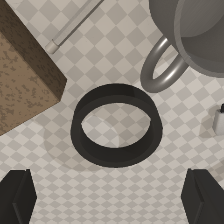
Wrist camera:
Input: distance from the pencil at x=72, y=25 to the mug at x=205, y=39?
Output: 10.9 cm or so.
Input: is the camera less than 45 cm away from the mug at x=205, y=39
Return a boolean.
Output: true
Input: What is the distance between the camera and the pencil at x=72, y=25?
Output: That's 18.7 cm.
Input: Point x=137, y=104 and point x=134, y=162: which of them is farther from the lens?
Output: I think point x=134, y=162.
